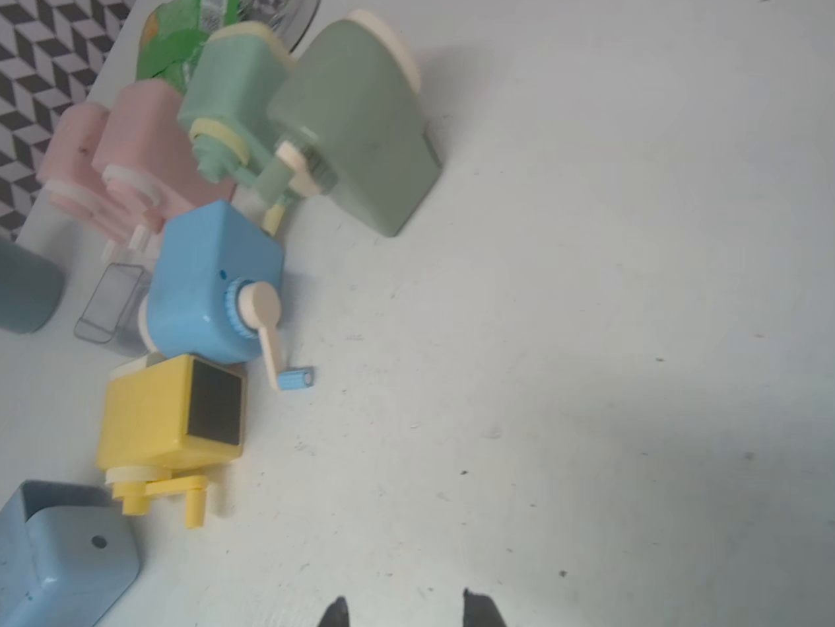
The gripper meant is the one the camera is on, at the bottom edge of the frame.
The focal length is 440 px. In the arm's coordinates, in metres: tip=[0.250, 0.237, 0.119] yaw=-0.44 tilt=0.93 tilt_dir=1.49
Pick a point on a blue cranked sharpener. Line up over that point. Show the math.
Blue cranked sharpener: pixel (215, 281)
Spot straight below the gripper: (486, 586)
Offset right in the picture ≈ -0.127 m
Offset up in the picture ≈ 0.140 m
Picture right, in the arm's axes = (cos(yaw), sin(yaw)) = (cos(-0.44), sin(-0.44)) = (0.905, -0.426)
Picture up, in the arm's axes = (-sin(yaw), cos(yaw)) = (0.426, 0.905)
Move = offset right × picture right + offset up × picture up = -0.127 × (0.905, -0.426) + 0.140 × (0.426, 0.905) = (-0.055, 0.181) m
Target = tip + move = (0.250, 0.237) + (-0.055, 0.181) = (0.195, 0.418) m
Distance to move = √((-0.055)² + 0.181²) = 0.189 m
Lined up already (within 0.02 m)? 0.189 ≥ 0.02, so no
